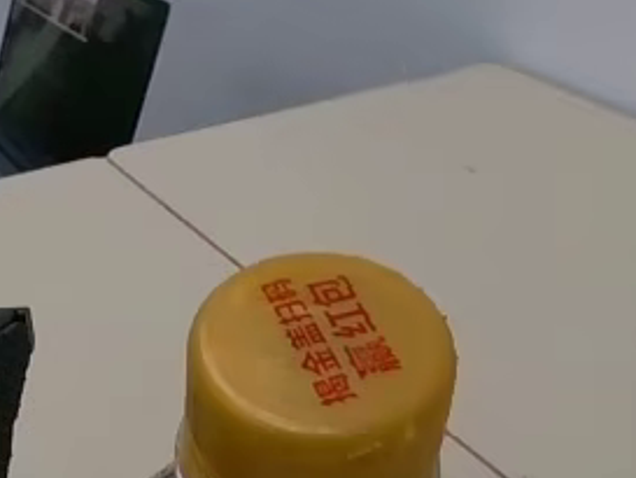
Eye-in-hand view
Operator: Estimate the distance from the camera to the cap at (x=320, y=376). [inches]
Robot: 3.2
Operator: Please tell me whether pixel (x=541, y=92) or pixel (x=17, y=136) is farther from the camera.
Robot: pixel (x=17, y=136)
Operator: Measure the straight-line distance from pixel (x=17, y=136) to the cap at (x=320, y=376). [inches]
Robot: 38.4
